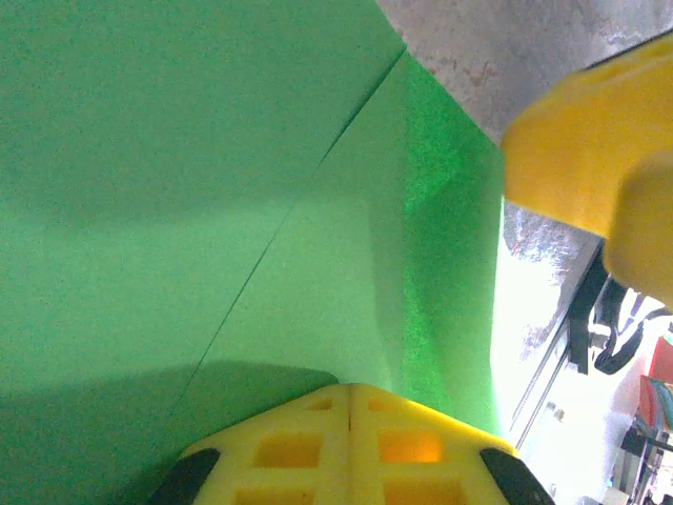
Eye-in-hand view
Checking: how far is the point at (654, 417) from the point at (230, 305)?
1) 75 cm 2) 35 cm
1
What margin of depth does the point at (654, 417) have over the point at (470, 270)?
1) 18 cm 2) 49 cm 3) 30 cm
2
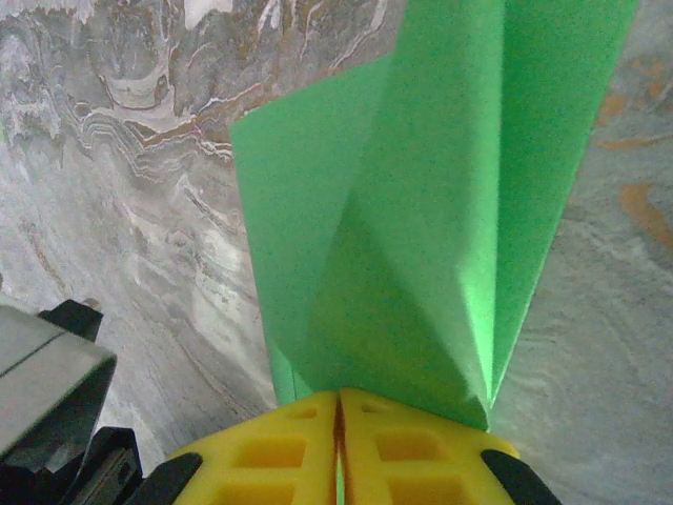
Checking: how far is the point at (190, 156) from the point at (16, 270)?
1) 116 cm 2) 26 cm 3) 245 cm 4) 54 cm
2
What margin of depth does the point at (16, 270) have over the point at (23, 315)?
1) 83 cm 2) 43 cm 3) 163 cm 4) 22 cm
4
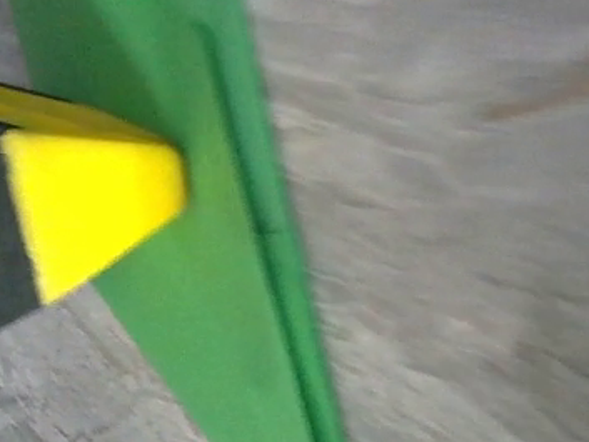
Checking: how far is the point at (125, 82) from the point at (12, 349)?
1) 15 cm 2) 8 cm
1
